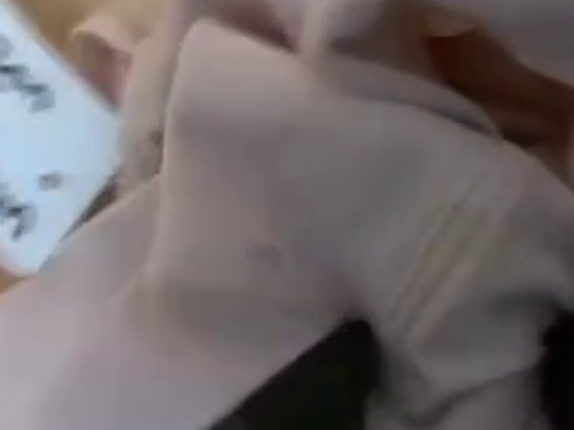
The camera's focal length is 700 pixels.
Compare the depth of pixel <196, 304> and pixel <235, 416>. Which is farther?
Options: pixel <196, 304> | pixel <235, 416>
pixel <196, 304>
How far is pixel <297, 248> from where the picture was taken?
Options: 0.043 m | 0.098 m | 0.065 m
0.098 m
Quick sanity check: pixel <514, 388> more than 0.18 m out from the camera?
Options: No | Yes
No
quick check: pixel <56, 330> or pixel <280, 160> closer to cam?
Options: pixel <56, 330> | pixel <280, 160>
pixel <280, 160>
